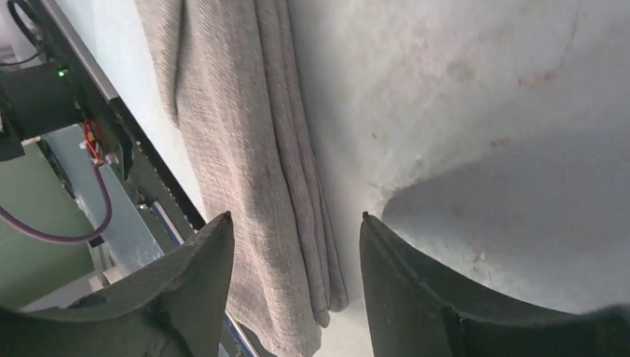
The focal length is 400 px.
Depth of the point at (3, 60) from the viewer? The depth is 66.4 centimeters.
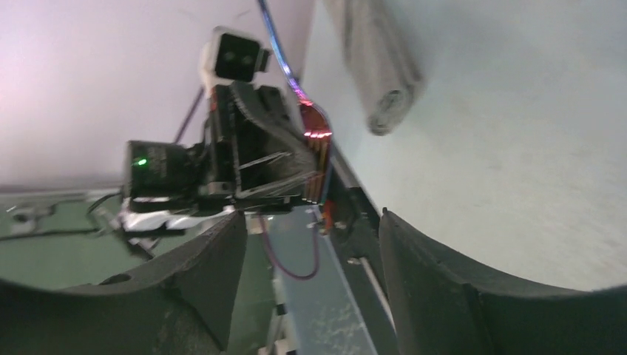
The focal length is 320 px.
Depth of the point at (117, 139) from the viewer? The depth is 71.6 centimeters.
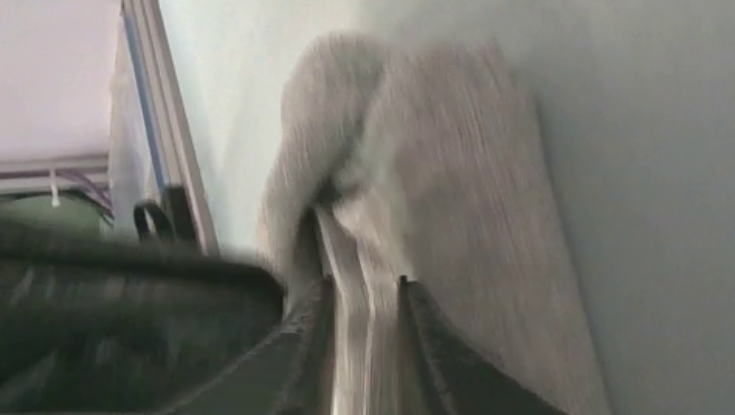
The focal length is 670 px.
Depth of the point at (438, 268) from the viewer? The depth is 11.6 centimeters.
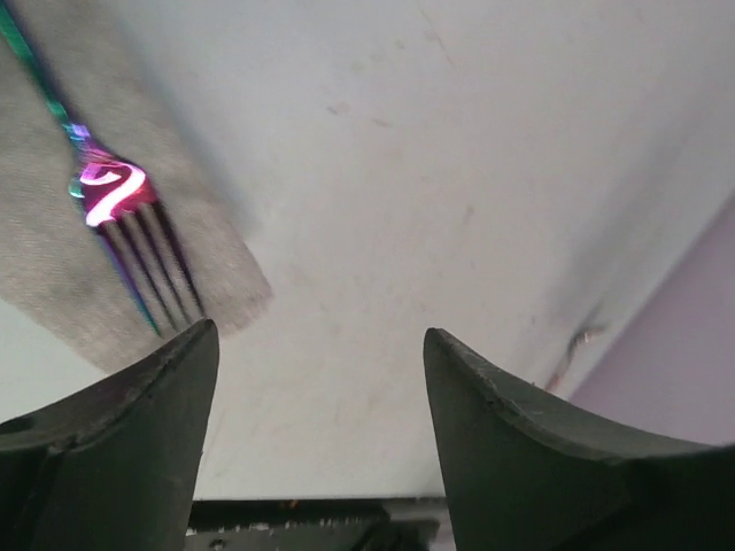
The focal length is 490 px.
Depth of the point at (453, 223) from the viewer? The depth is 35.1 centimeters.
